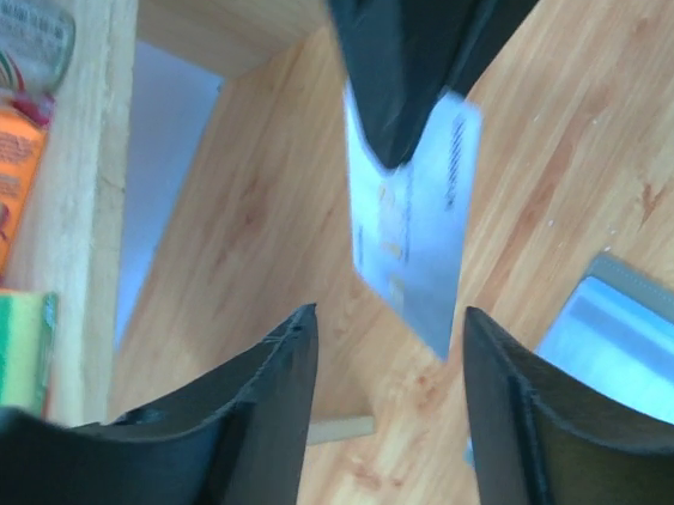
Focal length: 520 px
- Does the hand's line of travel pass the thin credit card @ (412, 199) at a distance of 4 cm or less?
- Yep
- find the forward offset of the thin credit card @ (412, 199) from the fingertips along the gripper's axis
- About 0.8 in, forward only.
